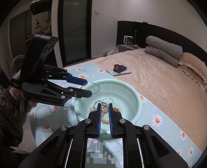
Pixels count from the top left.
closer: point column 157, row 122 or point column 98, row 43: Point column 157, row 122.
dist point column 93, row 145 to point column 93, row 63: 56.2 cm.
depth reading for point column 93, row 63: 61.9 cm.
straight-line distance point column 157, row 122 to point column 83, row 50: 179.4 cm.
